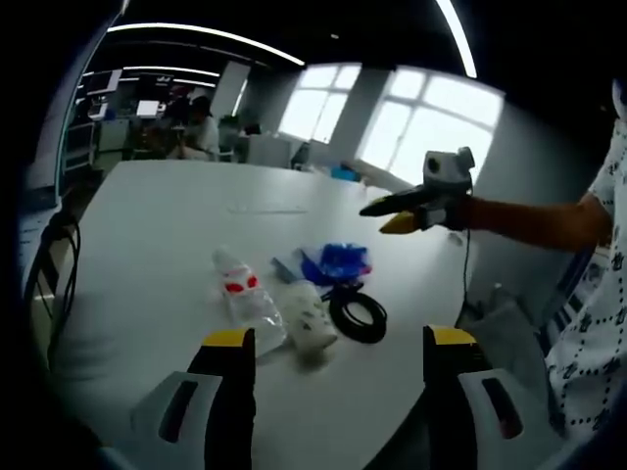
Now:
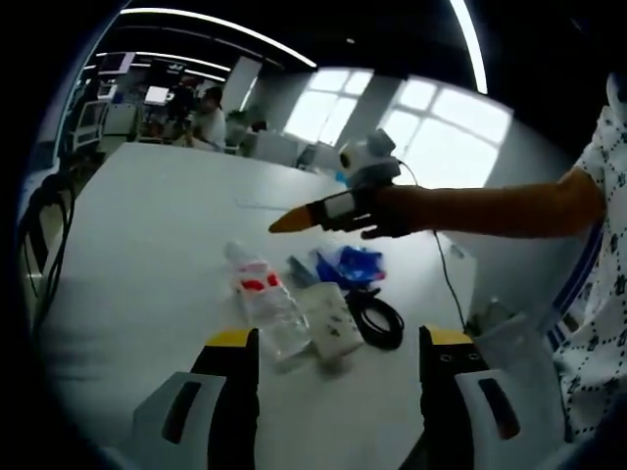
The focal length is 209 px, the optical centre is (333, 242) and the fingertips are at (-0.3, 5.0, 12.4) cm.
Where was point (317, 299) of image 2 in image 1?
[292, 297]
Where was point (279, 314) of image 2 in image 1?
[259, 312]
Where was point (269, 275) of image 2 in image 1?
[250, 278]
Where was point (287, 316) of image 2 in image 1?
[266, 314]
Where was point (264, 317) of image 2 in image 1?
[246, 316]
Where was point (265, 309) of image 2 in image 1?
[247, 309]
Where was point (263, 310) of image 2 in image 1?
[244, 310]
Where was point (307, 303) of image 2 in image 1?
[283, 301]
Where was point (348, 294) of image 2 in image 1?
[331, 290]
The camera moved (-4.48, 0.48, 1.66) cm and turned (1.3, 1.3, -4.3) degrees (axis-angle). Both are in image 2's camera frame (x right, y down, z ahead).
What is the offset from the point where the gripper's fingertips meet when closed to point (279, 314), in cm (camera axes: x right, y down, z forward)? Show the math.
Match in image 1: (259, 312)
Lens distortion: too large to triangulate
Depth ~ 21.5 cm
Right of the camera ~ -5.9 cm
Down from the camera ~ 8.0 cm
Offset = (right, down, depth) - fingertips = (-5.9, 8.0, 21.5) - (-0.3, 5.0, 12.4) = (-5.6, 3.0, 9.1) cm
If I closed now, would that point be between the fingertips? no
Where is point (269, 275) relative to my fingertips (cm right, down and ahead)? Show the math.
Match in image 1: (250, 278)
Lens distortion: too large to triangulate
Depth ~ 23.4 cm
Right of the camera ~ -7.4 cm
Down from the camera ~ 4.0 cm
Offset = (right, down, depth) - fingertips = (-7.4, 4.0, 23.4) - (-0.3, 5.0, 12.4) = (-7.1, -1.0, 11.0) cm
If I closed now, would that point be between the fingertips? no
